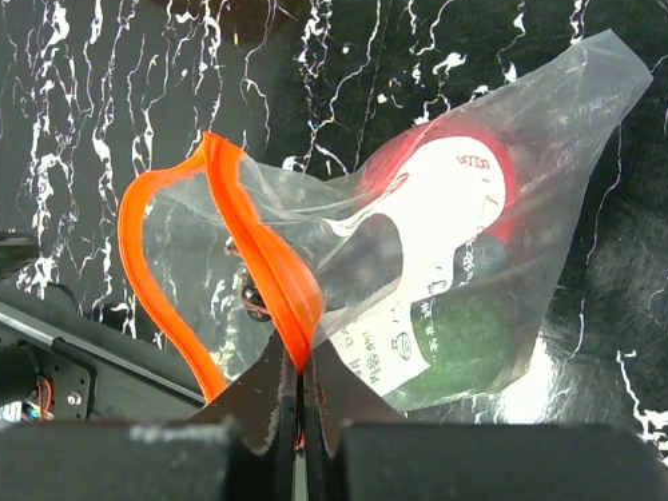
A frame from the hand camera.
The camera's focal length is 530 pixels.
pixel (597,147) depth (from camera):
13 inches
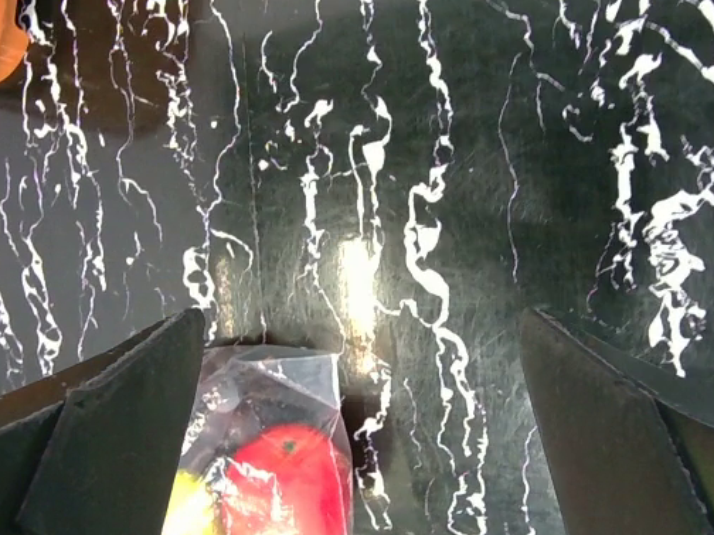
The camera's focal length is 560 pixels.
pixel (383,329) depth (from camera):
14 inches
